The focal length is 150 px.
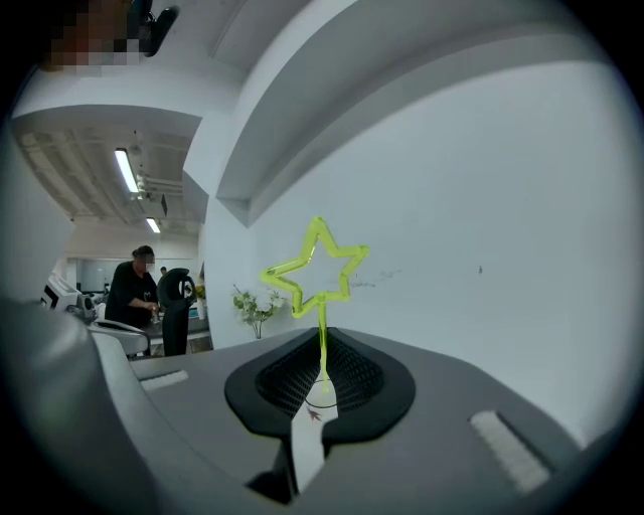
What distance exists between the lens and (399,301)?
0.673 ft

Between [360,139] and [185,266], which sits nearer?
[360,139]

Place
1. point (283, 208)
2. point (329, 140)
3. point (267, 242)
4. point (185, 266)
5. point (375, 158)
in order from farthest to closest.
point (185, 266) > point (267, 242) > point (283, 208) > point (329, 140) > point (375, 158)

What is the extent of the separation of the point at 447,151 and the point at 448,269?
163 millimetres

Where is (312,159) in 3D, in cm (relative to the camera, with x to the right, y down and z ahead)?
(-2.9, -24.5, 35.3)

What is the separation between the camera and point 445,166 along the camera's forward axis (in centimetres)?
15.7

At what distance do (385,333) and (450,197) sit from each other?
21.9 cm

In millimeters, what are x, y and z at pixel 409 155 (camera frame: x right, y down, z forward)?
(132, -153, 192)

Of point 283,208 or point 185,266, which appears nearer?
point 283,208

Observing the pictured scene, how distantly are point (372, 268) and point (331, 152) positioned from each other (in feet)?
0.89

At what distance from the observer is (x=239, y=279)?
2.020 ft

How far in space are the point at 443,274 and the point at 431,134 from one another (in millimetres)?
206

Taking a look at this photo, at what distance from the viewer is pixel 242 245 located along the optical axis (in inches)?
25.62

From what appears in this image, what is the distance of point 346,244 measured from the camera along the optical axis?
277 millimetres

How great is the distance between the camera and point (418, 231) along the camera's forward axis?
0.622 ft

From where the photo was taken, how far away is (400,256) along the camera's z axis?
8.16 inches

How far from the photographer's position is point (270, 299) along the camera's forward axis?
1.132 ft

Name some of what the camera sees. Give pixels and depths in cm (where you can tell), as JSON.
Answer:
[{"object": "person", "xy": [133, 290]}, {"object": "neon-green star stick", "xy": [317, 267], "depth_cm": 33.1}]
